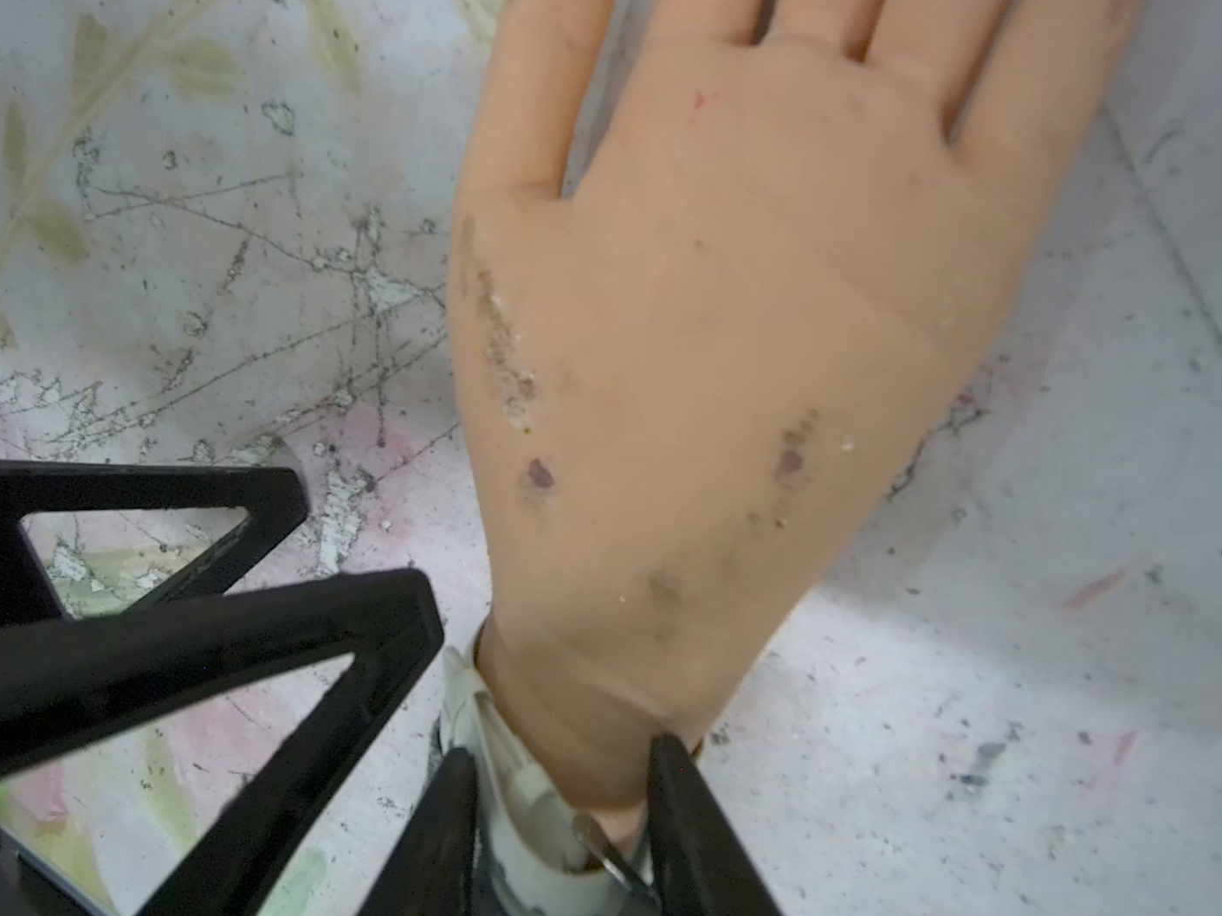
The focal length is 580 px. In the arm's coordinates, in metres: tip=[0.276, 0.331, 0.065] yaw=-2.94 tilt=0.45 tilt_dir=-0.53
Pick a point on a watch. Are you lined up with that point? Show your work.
Watch: pixel (541, 871)
Going straight down, the gripper lands at: (558, 776)
Error right in the picture: about 0.000 m
Error up in the picture: about -0.008 m
Picture right, in the arm's axes = (cos(yaw), sin(yaw)) = (cos(-2.94), sin(-2.94)) = (-0.980, -0.200)
Picture up, in the arm's axes = (-sin(yaw), cos(yaw)) = (0.200, -0.980)
Move = error right * picture right + error up * picture up = 0.000 * (-0.980, -0.200) + (-0.008) * (0.200, -0.980) = (-0.002, 0.008) m
New position = tip + move = (0.276, 0.331) + (-0.002, 0.008) = (0.274, 0.339) m
Distance to move = sqrt((-0.002)^2 + 0.008^2) = 0.008 m
Lined up (within 0.02 m)? 0.008 < 0.02, so yes
